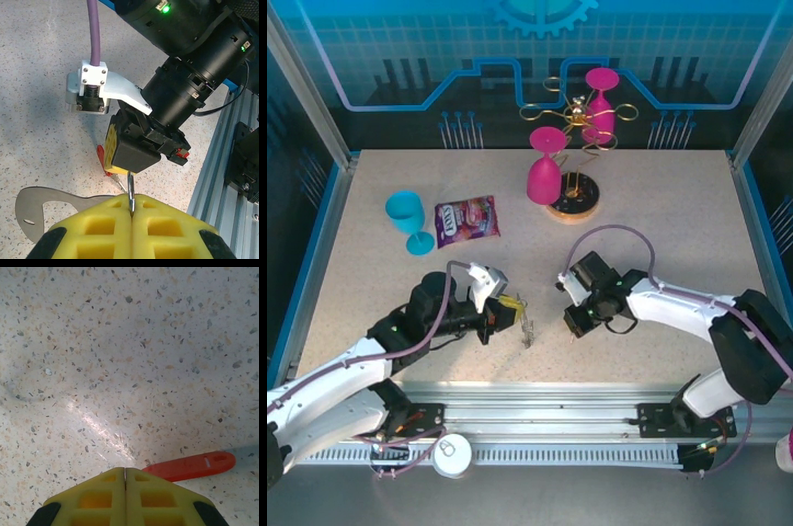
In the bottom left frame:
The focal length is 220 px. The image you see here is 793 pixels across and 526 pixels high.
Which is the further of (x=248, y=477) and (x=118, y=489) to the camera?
(x=248, y=477)

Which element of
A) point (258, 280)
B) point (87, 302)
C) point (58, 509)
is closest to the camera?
point (58, 509)

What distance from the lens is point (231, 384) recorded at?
0.104 meters

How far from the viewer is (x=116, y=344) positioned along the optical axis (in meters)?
0.116

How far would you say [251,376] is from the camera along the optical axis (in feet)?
0.332

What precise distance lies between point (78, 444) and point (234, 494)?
0.089 metres

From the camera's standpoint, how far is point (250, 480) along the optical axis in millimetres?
106

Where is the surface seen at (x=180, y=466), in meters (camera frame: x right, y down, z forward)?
(0.026, 0.035, 0.108)

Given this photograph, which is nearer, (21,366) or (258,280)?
(258,280)

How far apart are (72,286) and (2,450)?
0.116 meters

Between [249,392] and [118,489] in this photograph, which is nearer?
[118,489]

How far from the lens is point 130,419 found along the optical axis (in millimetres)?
118

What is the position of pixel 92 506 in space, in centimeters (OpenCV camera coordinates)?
(-1.3, 3.7, 7.2)

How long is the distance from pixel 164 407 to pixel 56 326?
0.077m

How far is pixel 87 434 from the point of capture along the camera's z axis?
12.6 cm

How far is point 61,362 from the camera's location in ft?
0.411

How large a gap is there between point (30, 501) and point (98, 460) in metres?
0.061

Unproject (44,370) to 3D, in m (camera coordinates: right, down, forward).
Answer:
(-0.052, -0.015, 0.129)

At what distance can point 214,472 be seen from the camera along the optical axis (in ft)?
0.337

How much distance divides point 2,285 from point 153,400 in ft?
0.382

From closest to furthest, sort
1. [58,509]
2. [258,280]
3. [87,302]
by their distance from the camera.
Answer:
[58,509], [258,280], [87,302]

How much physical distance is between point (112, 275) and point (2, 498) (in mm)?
163

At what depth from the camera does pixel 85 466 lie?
0.129m
